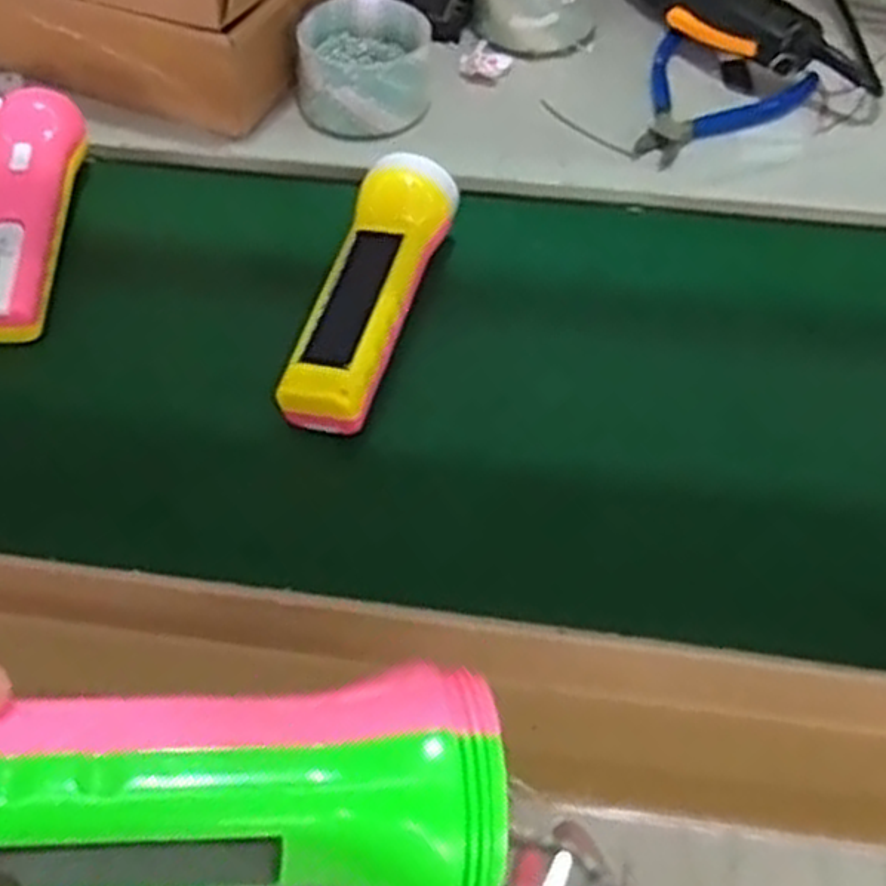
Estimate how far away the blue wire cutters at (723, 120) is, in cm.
67.8
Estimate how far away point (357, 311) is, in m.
0.540
